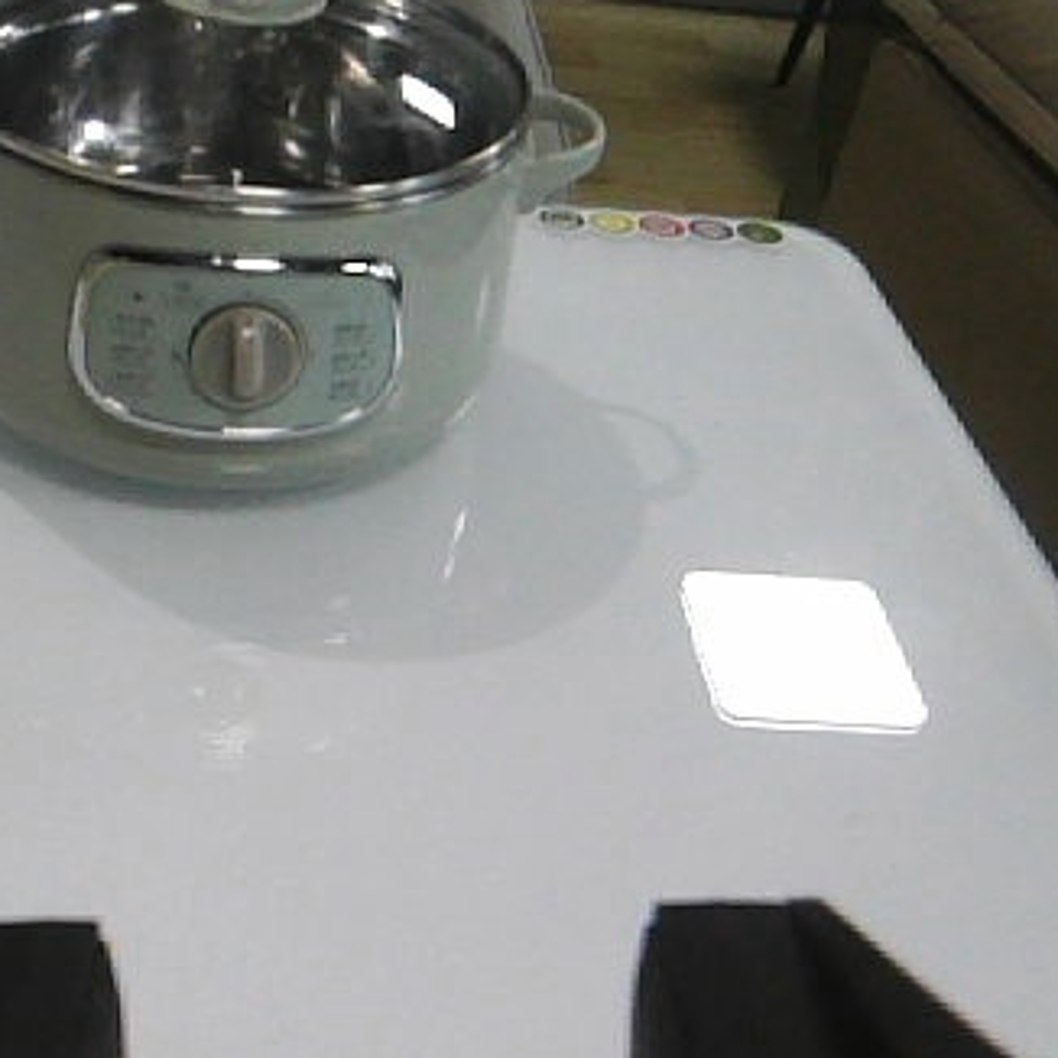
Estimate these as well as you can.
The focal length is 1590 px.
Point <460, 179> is 14.0 centimetres above the table.
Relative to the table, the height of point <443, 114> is 14.3 centimetres.
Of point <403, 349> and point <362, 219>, point <362, 219> is higher.
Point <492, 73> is 14.7 centimetres above the table.
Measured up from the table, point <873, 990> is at 31.3 centimetres.
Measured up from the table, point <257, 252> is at 12.3 centimetres.
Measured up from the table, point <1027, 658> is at 0.0 centimetres.
